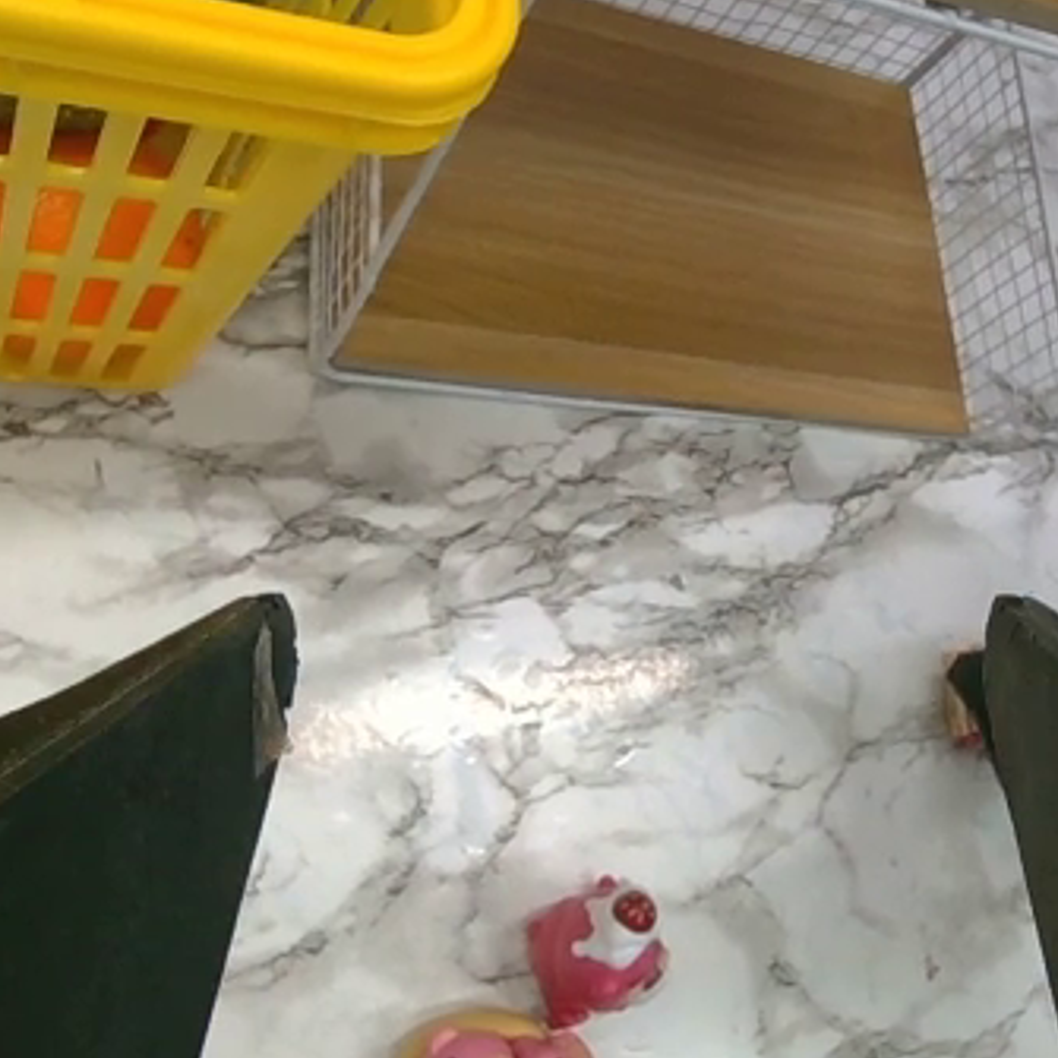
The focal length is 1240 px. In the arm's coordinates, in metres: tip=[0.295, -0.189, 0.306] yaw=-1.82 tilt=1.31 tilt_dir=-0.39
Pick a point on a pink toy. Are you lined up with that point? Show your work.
Pink toy: pixel (598, 955)
Spot straight below the gripper: (233, 856)
Gap right in the image ≈ 0.101 m
Gap up in the image ≈ -0.029 m
Image right, in the arm's axes = (cos(yaw), sin(yaw)) = (cos(-1.82), sin(-1.82)) = (-0.247, -0.969)
Image up, in the arm's axes = (-sin(yaw), cos(yaw)) = (0.969, -0.247)
Move = gap right × image right + gap up × image up = 0.101 × (-0.247, -0.969) + (-0.029) × (0.969, -0.247) = (-0.053, -0.091) m
Target = tip + move = (0.295, -0.189) + (-0.053, -0.091) = (0.242, -0.280) m
Distance to move = √((-0.053)² + (-0.091)²) = 0.105 m
Lined up (within 0.02 m)? 0.105 ≥ 0.02, so no
